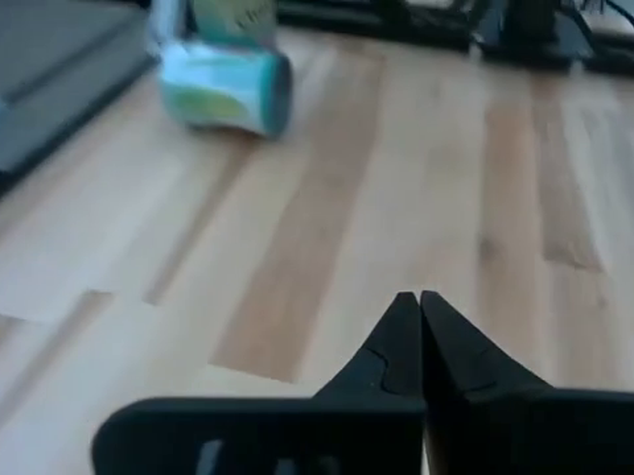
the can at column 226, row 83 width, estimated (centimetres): 6.1
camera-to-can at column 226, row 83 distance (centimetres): 32.6
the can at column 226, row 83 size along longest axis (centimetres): 10.0
